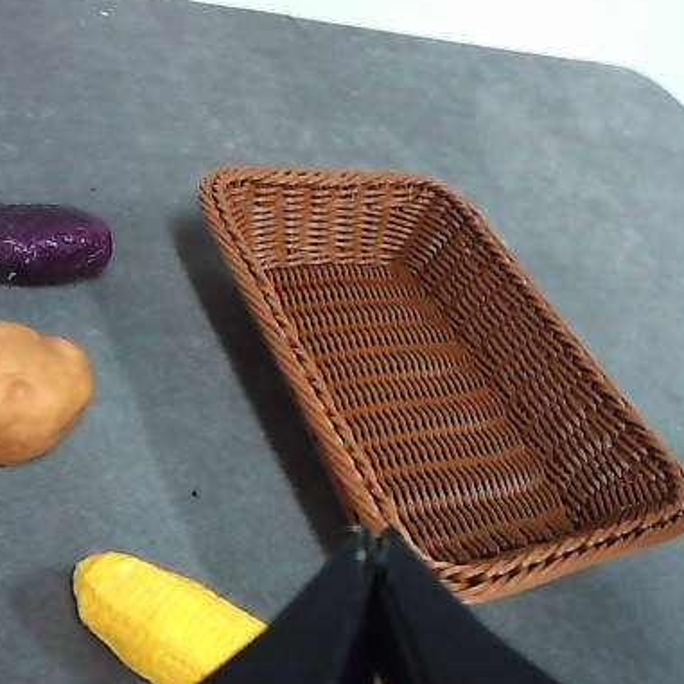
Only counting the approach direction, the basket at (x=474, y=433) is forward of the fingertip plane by 13.5 inches.
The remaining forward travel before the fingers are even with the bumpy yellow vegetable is 6.0 inches.
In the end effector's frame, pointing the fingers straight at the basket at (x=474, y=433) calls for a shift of 2.3 inches to the right and 4.9 inches down.
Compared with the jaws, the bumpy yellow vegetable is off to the left.
